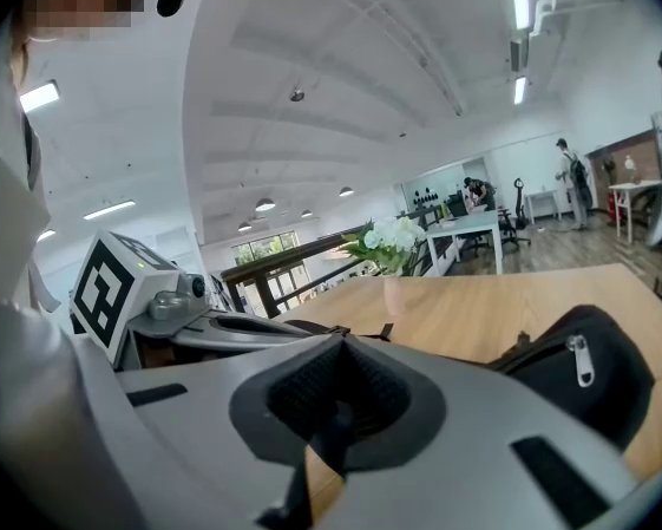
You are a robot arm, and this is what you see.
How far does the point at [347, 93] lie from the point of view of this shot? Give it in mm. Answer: 2523
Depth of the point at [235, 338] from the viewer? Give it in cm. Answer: 11.3
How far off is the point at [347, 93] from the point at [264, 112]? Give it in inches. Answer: 64.2
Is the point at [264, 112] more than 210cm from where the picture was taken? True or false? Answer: true
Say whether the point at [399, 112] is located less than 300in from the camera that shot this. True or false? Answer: true
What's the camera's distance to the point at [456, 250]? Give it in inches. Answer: 100.6
